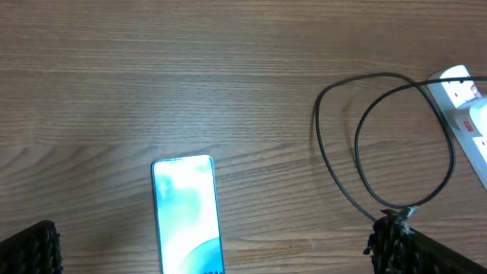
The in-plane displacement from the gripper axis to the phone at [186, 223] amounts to 0.025 m left and 0.191 m down.
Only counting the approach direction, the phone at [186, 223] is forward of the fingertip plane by 0.210 m.
